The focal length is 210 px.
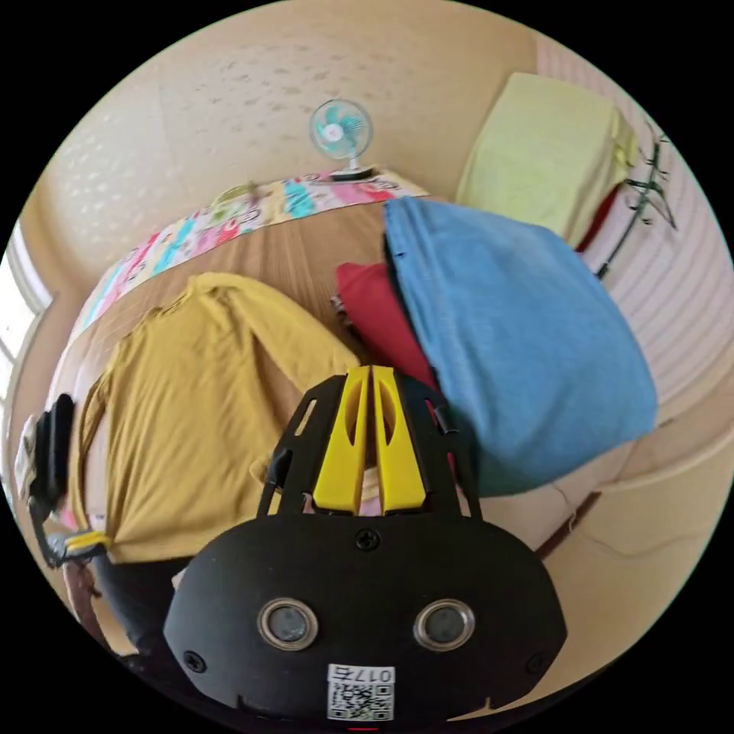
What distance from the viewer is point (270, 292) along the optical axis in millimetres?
421

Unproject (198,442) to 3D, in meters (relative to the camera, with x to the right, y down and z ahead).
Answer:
(-0.288, 0.116, 0.291)

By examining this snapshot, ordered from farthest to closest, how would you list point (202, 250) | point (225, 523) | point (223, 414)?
point (202, 250), point (223, 414), point (225, 523)

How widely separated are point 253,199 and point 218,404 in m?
1.212

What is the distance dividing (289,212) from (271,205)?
230 mm

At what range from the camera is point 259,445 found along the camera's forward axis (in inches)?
11.71

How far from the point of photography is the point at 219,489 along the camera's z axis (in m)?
0.257

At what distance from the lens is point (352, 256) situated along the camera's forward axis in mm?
520

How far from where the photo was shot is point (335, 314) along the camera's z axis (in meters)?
0.422

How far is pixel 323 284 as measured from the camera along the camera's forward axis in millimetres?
468

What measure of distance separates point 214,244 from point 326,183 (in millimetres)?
755

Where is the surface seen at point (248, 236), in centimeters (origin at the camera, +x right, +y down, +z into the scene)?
(-44.3, -51.6, 63.6)

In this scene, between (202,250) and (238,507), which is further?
(202,250)

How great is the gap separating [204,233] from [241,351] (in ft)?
3.086

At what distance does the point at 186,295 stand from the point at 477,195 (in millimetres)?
2027

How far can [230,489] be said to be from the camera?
259mm

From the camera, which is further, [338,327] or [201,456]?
[338,327]

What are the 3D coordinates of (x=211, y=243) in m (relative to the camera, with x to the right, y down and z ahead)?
(-0.658, -0.556, 0.669)

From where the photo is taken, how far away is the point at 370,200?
73.9 cm

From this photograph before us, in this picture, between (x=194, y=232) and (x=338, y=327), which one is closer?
(x=338, y=327)

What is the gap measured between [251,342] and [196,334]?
0.175 m

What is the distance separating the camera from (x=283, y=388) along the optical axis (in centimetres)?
34.5

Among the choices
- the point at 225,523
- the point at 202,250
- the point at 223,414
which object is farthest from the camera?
the point at 202,250
